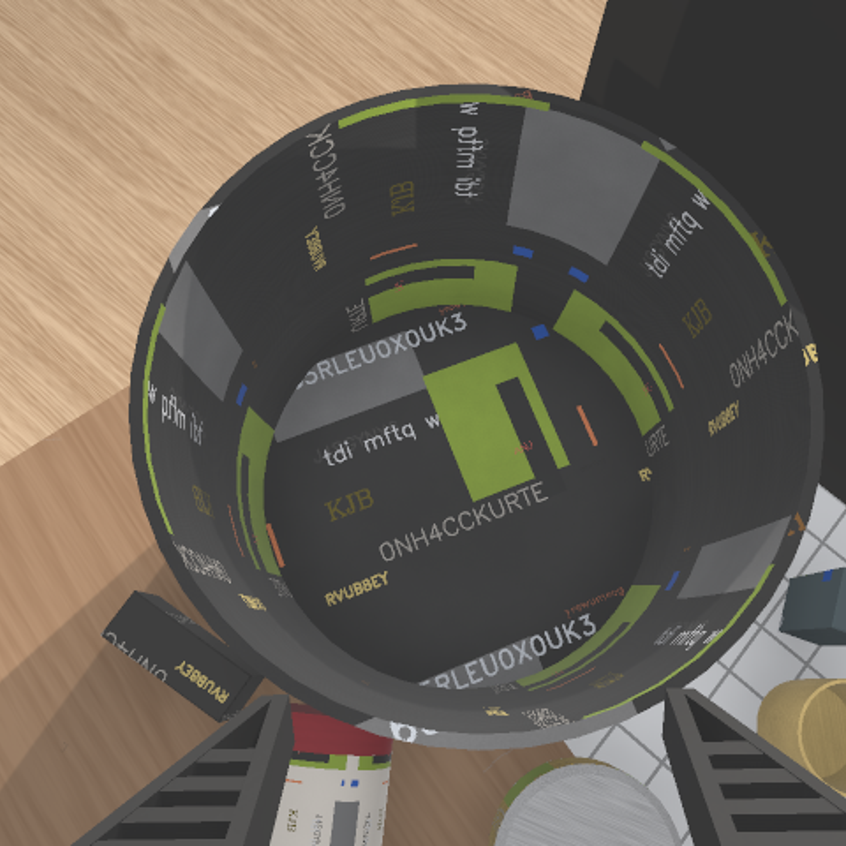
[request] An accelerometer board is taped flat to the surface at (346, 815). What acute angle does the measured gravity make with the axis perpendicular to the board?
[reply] Approx. 31°.
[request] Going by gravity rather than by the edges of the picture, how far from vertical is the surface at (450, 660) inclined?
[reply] Approx. 90°.
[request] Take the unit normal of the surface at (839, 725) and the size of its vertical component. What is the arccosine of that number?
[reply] Approx. 0°.
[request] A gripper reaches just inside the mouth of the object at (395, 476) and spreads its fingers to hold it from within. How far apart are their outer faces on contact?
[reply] Approx. 8.4in.
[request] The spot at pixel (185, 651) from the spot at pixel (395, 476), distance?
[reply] Approx. 5.1in.
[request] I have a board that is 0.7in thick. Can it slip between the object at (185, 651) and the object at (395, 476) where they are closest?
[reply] Yes.
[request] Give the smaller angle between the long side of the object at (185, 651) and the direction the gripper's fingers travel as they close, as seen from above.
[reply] Approx. 35°.
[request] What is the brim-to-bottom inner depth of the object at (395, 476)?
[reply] Approx. 6.7in.
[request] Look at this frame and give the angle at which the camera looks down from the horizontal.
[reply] Approx. 75°.
